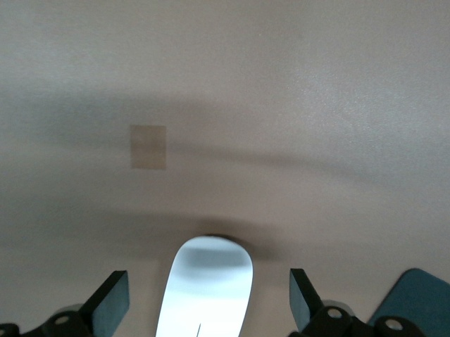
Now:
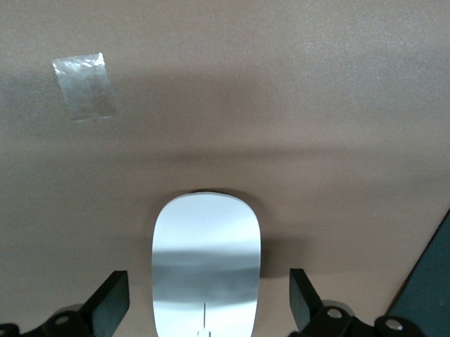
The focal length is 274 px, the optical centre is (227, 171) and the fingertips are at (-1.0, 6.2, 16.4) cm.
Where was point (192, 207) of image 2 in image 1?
[204, 245]
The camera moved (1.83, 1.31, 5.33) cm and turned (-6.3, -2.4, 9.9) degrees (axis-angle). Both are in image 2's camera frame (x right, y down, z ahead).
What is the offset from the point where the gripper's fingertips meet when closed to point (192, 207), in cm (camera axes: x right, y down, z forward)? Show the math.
Same point in image 1: (204, 245)
Lens distortion: small
With the camera's turn undone = (204, 245) rotated by (6.3, 2.4, -9.9) degrees = (226, 215)
Parallax in x = 226 - 192 = 34 px
Pixels from centre = 226 - 227 = -1 px
Depth = (focal length * move right - pixels from centre * move ahead) / parallax = (274 * 1.83 - (-1) * 5.33) / 34 = (501.42 - (-5.33)) / 34 = 506.75 / 34 = 14.9 cm
Right of the camera = (x - centre x) * depth / focal length = (192 - 227) * 14.9 / 274 = -1.9 cm
Down from the camera = (y - centre y) * depth / focal length = (207 - 171) * 14.9 / 274 = 2.0 cm
From the fingertips = (right, down, depth) - fingertips = (-1.9, 2.0, 14.9) - (-1.0, 6.2, 16.4) = (-0.9, -4.2, -1.5) cm
Between the fingers? no
